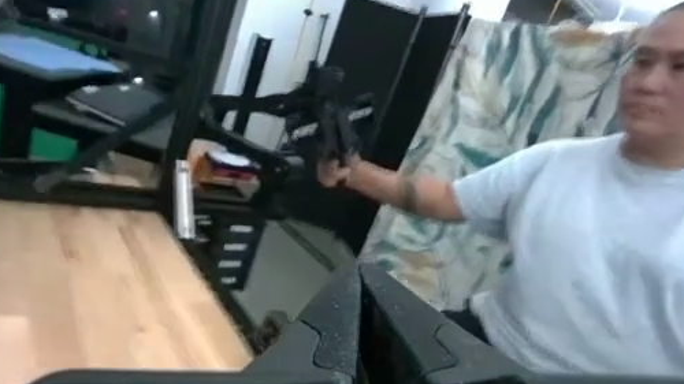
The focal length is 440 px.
The depth at point (364, 308) is 9 cm.
Of point (281, 283) and point (390, 41), the one sitting further away is point (390, 41).
The estimated depth of point (119, 78) from the camera is 135 cm.
From the viewpoint of this photo, point (386, 144) is 319 cm away.
Looking through the camera, point (177, 324) is about 55 cm away.
distance from point (390, 41) to point (119, 78) is roughly 224 cm
